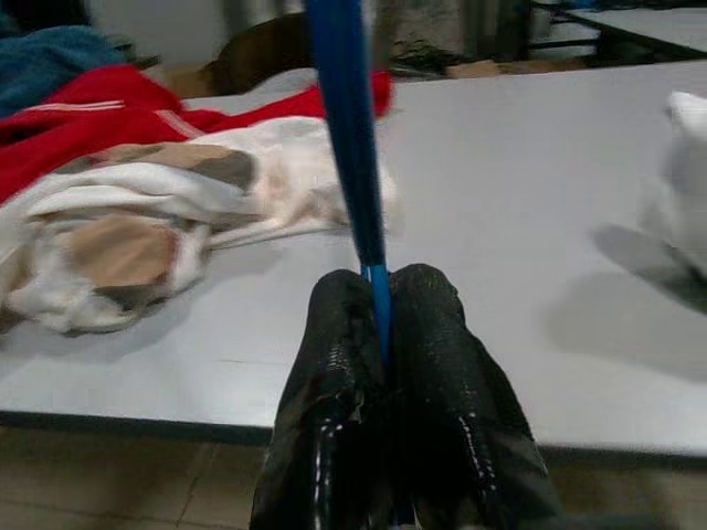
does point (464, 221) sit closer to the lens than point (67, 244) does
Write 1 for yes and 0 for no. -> 0
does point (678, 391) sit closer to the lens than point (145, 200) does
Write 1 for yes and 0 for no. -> 1
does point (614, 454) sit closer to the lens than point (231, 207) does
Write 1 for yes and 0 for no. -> 1
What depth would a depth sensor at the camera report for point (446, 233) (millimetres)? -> about 323 mm
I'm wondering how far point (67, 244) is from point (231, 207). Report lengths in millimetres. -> about 105 mm
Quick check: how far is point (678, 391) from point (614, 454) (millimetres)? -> about 49 mm
